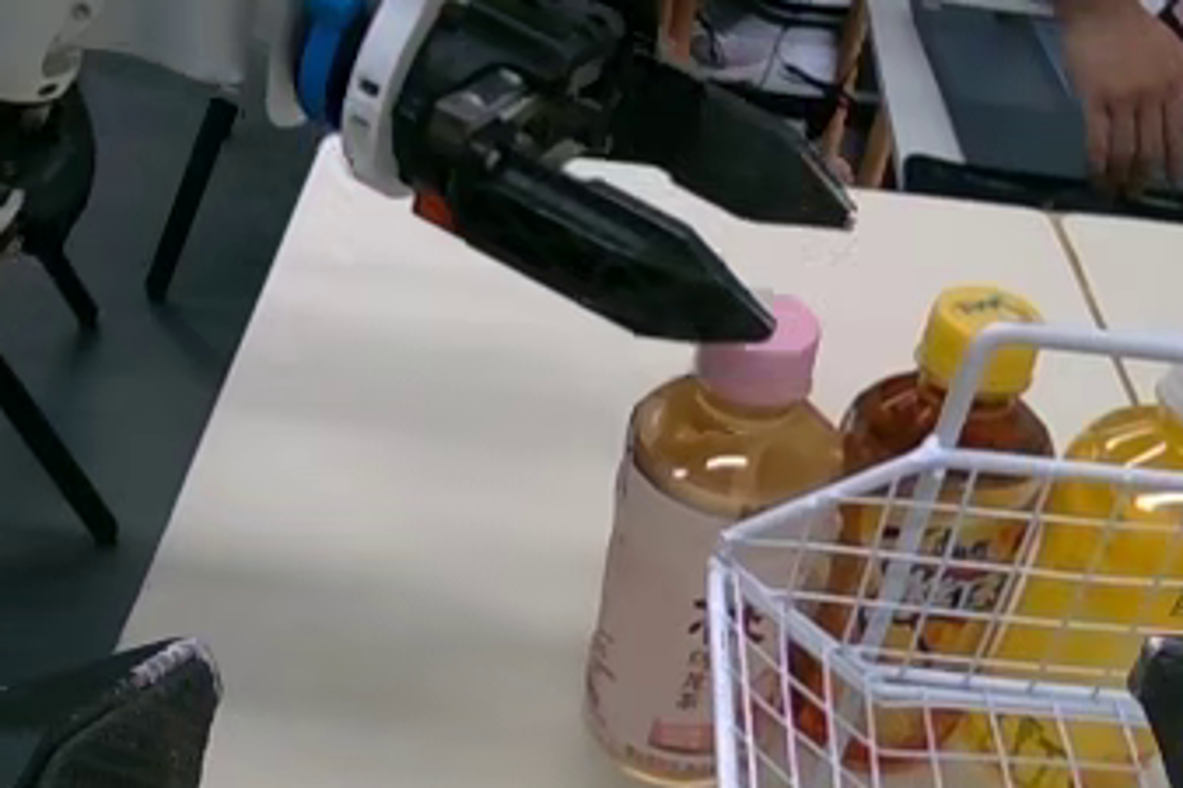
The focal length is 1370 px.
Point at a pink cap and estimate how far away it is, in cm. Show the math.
Location: (761, 372)
Endpoints: (719, 394), (820, 325)
Apparent size = sqrt((820 - 719)**2 + (394 - 325)**2) = 122 px
True size ~ 3.1 cm
Depth = focal length * true size / apparent size = 1370 * 3.1 / 122 = 34.8 cm
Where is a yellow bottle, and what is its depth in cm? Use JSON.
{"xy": [1132, 562], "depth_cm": 38.0}
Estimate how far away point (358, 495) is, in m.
0.53
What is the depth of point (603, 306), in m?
0.34
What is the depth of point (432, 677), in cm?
45.9
